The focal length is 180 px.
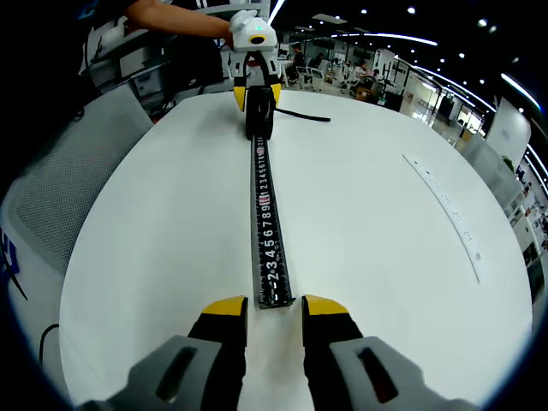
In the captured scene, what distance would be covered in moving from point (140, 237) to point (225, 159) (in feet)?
0.507

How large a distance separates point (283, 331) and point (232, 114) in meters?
0.418

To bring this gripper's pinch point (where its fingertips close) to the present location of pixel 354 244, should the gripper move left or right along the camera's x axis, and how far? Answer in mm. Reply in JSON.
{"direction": "right", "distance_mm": 73}

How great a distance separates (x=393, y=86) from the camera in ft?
10.474

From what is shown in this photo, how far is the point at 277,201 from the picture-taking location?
197 mm

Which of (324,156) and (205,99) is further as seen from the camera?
(205,99)

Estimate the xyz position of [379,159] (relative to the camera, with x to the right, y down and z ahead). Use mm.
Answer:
(184, -94, 280)

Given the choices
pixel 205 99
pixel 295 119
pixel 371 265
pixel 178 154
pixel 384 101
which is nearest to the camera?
pixel 371 265

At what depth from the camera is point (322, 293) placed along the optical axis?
13.6 centimetres

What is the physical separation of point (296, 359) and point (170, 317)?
10.4 cm

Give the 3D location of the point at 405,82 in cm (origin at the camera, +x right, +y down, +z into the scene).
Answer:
(369.2, -373.4, 319.7)

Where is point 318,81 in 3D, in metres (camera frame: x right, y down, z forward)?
(1.043, -3.340, 3.689)

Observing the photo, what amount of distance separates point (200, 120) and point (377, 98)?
4.673 m

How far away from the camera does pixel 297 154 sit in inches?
10.28

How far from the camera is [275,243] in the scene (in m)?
0.146

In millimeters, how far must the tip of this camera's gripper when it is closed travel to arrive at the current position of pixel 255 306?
24

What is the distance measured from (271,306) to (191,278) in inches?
2.85

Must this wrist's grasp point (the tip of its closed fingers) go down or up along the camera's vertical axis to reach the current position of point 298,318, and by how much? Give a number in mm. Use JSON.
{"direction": "down", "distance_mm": 20}

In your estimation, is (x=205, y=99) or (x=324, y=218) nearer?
(x=324, y=218)

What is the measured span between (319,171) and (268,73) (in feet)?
0.709

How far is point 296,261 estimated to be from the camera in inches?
6.04

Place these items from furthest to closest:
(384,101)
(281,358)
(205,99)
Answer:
1. (384,101)
2. (205,99)
3. (281,358)

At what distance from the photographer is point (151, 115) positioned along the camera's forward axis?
110.8cm

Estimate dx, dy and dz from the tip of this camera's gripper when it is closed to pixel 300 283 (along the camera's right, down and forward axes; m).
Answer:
(0.015, -0.003, 0.015)

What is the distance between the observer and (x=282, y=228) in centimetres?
17.5

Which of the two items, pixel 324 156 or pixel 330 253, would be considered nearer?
pixel 330 253

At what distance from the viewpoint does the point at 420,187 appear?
0.243 meters
